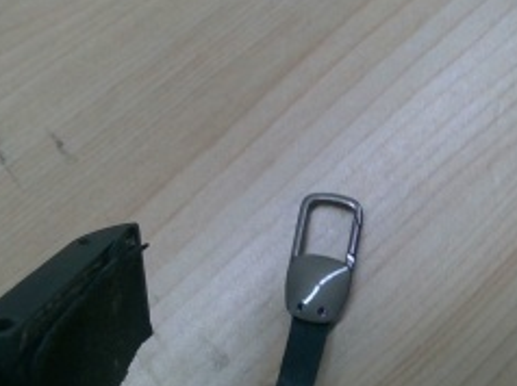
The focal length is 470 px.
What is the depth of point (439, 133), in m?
0.165
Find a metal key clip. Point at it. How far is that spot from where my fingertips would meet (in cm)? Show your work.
Where the fingertips would meet: pixel (346, 246), depth ≈ 11.4 cm
Metal key clip: pixel (318, 274), depth ≈ 15.2 cm
Forward = object depth - fingertip depth = 15.2 - 11.4 = 3.8 cm
Right of the fingertips ≈ -0.6 cm
Down from the fingertips ≈ 1.2 cm
Straight-line distance = sqrt(forward^2 + right^2 + down^2) = sqrt(3.8^2 + (-0.6)^2 + 1.2^2) = 4.0 cm
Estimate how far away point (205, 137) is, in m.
0.173
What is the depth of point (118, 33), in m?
0.185
